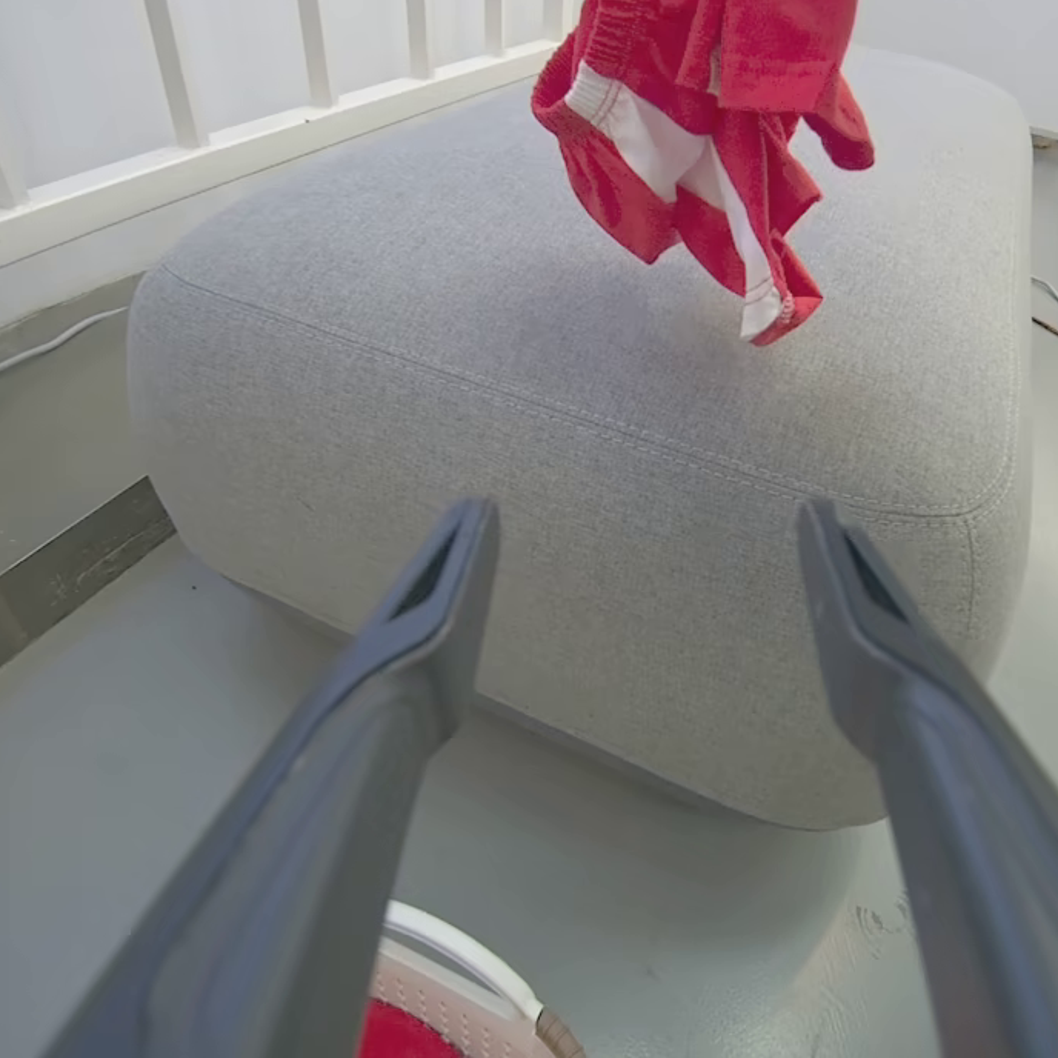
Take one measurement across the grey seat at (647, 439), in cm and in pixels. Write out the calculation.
Physical span ≈ 52.6 cm
Endpoints: (137, 439), (1032, 439)
Span in pixels = 1032 − 137 = 895 px
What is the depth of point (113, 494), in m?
0.61
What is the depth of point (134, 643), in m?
0.59
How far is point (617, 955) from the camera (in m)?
0.47
